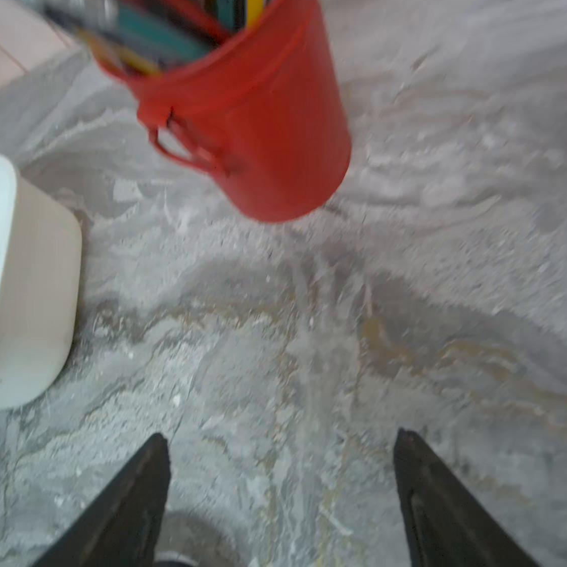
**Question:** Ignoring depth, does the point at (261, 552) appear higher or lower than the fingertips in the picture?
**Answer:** Lower

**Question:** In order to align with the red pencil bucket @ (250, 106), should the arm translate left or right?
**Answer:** Left

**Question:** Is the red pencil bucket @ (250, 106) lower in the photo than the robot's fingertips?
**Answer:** No

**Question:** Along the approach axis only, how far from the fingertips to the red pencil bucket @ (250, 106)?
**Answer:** ~8.3 centimetres

